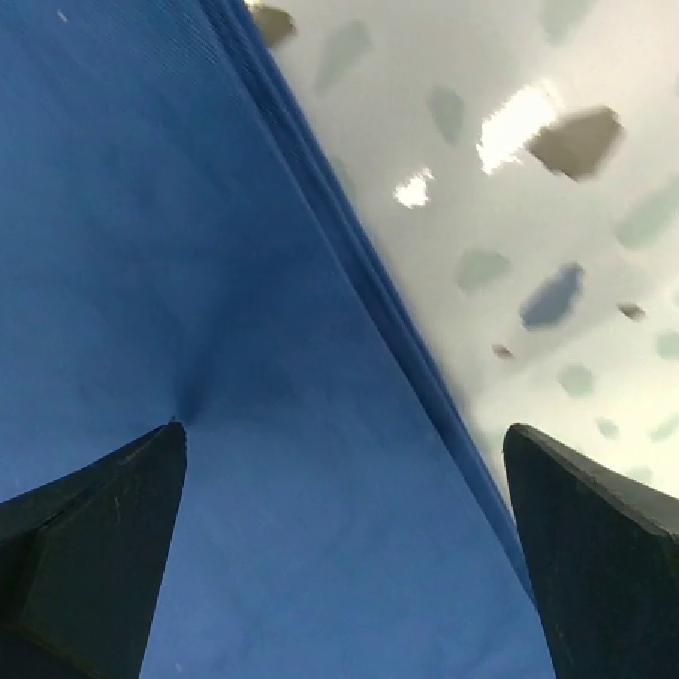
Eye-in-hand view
**Estimate the straight-line distance from the gripper tips to the cloth at pixel [109, 247]. In cm, please.**
7.2 cm

